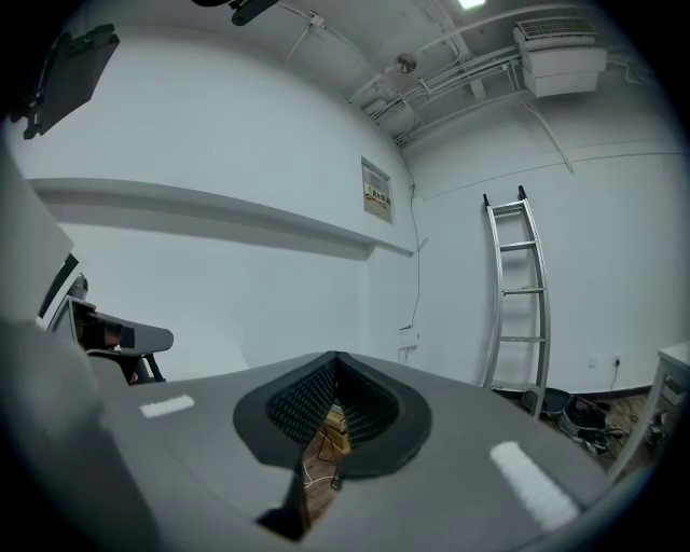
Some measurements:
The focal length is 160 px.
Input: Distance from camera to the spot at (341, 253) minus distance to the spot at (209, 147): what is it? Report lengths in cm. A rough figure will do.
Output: 70
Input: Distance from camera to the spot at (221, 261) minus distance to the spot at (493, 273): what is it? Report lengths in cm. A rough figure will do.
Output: -50
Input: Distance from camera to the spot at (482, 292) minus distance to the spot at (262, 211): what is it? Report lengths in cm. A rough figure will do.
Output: 49
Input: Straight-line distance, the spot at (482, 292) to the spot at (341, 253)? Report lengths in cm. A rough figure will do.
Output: 137
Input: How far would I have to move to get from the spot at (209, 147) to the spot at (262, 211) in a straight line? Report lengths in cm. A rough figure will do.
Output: 42
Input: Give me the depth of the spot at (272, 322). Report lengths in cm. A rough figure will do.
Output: 84
